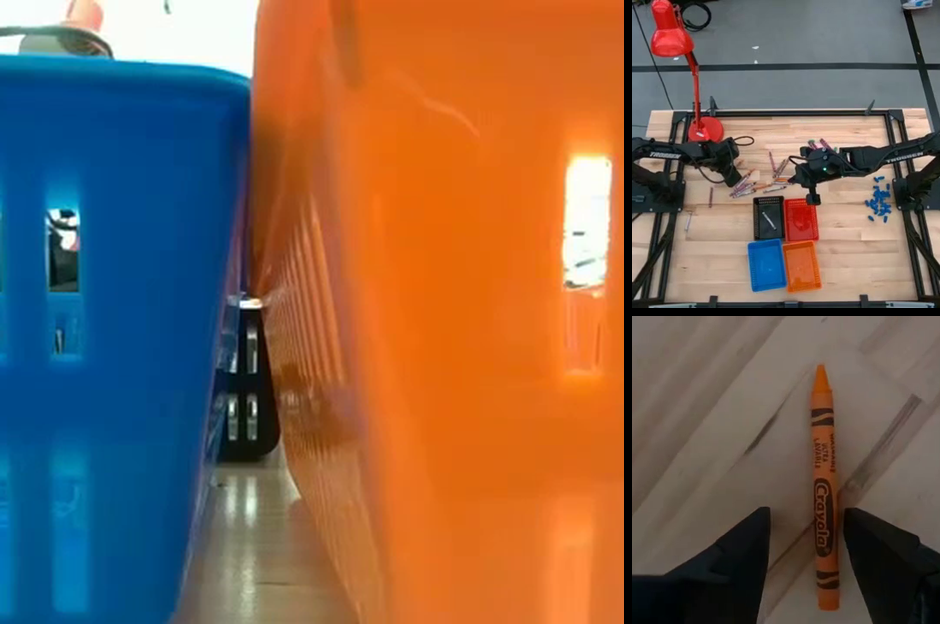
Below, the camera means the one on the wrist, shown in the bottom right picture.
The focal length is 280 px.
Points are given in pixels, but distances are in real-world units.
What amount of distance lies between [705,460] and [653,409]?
27 millimetres

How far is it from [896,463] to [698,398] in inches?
3.02

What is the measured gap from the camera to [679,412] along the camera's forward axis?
0.338 feet

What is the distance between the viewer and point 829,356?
0.330 feet

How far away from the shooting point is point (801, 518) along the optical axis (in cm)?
10.2

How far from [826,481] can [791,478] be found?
0.013 metres

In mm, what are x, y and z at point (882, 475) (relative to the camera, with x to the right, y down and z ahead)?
(35, 2, 101)

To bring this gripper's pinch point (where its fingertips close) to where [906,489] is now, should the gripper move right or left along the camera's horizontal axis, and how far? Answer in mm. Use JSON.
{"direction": "right", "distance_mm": 33}

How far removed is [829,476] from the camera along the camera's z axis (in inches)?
3.81

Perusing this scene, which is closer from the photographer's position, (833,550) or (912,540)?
(912,540)

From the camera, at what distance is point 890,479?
0.101 metres

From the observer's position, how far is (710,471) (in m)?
0.103

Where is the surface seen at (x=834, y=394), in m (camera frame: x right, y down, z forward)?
(0.018, -0.028, 0.101)

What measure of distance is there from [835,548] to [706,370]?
0.262ft

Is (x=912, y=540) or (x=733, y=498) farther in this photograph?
(x=733, y=498)

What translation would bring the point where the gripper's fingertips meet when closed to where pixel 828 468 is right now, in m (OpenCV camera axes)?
(0.004, -0.021, -0.013)

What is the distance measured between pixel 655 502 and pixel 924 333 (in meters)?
0.117

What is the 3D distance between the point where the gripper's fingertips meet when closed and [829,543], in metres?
0.014

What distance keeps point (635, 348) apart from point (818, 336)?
6.8 centimetres

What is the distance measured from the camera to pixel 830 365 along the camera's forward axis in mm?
101

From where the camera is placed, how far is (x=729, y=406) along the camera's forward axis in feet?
0.336

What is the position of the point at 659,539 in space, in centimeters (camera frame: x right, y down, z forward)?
(-4.8, 2.6, 10.5)

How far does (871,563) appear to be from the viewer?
0.082m

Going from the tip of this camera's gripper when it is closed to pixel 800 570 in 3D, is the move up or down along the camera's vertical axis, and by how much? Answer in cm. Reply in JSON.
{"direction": "down", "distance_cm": 1.7}

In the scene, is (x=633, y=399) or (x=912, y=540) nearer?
(x=912, y=540)
